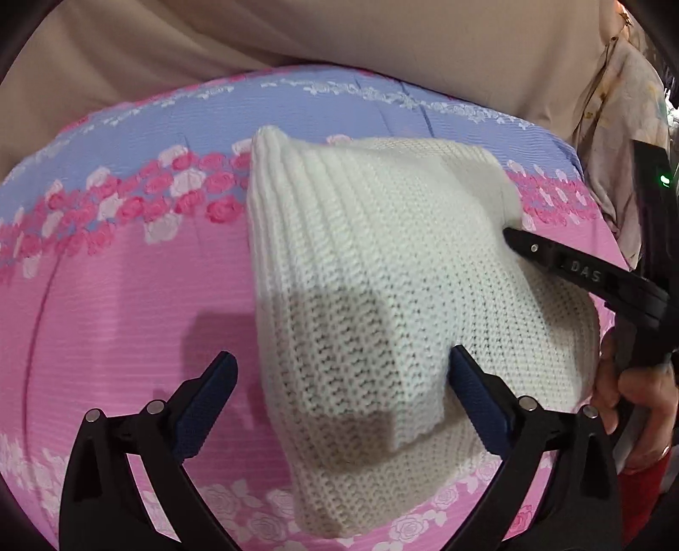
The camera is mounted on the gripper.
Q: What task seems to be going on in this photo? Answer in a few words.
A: Folding or handling a garment
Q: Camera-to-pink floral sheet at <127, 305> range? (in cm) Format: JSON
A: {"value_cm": 14.0}
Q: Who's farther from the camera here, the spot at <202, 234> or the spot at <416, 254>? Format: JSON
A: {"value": "spot at <202, 234>"}
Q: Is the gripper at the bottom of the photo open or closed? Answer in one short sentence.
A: The gripper is open.
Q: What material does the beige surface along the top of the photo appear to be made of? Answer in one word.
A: Fabric
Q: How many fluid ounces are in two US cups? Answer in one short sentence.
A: Two US cups contain 16 US fluid ounces.
